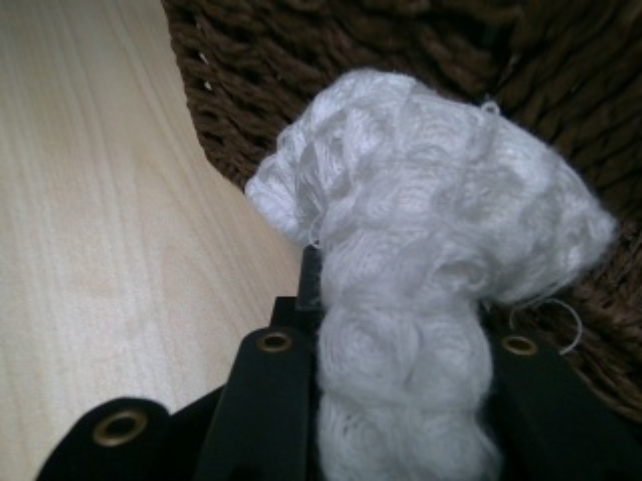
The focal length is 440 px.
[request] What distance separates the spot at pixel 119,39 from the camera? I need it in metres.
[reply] Maybe 0.198 m.
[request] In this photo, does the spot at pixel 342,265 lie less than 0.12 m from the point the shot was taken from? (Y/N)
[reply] Y
